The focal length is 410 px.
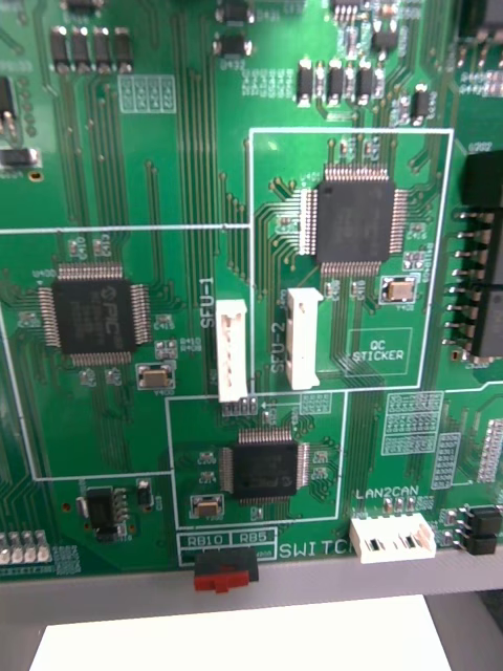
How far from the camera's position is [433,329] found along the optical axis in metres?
0.058

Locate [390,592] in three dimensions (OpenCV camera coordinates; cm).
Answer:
(2.7, 4.7, 7.5)

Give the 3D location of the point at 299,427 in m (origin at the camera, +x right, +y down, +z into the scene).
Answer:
(0.008, 0.014, 0.062)

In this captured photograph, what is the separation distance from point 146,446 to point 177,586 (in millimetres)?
29

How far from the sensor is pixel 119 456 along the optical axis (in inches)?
2.40

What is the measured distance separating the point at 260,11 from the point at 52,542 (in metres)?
0.079

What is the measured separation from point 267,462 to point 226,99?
0.161ft

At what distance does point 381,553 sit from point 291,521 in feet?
0.048

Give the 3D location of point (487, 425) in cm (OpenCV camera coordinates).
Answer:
(3.8, 1.4, 6.4)

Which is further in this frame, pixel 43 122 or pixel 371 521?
pixel 371 521

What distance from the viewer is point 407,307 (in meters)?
0.057

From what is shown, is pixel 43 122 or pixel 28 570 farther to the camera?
pixel 28 570

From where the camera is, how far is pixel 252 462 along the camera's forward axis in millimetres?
62

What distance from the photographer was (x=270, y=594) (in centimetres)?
7.3

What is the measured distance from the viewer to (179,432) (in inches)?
2.38

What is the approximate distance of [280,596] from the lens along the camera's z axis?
0.239 feet

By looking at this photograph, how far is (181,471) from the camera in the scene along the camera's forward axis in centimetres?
6.3

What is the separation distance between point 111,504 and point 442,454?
0.053 meters

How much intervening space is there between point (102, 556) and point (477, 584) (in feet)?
0.222

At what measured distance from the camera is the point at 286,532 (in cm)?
6.8
